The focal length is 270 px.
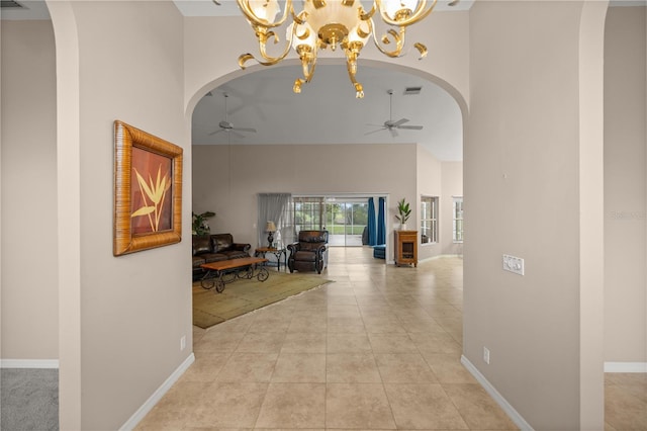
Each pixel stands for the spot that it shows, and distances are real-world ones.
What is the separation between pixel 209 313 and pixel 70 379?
2557mm

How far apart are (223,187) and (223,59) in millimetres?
5726

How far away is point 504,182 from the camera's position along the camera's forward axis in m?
1.97

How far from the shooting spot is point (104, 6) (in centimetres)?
162

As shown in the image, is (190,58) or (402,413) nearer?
(402,413)

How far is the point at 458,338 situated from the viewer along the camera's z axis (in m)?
3.15

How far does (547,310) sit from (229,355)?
2.71 metres

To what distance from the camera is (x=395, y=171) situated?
7.93 m

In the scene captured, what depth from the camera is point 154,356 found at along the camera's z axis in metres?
2.07

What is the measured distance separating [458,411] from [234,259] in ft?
16.7

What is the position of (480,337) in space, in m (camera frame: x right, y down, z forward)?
(1.32, 1.03, 2.29)

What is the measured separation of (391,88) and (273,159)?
412cm

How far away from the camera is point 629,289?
242 centimetres

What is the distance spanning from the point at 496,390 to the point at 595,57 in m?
2.24

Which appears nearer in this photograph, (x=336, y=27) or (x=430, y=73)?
(x=336, y=27)

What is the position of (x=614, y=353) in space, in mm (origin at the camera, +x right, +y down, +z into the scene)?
(2622, 1245, 2459)

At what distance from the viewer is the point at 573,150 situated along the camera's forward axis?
4.65 ft

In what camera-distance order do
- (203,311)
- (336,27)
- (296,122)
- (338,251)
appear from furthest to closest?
(338,251)
(296,122)
(203,311)
(336,27)

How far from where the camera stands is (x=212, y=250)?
22.0 feet

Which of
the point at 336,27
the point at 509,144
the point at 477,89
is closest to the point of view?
the point at 336,27

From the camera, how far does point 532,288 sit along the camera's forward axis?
170 centimetres

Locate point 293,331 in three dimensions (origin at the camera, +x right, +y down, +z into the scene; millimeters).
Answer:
(-370, 1435, 3379)
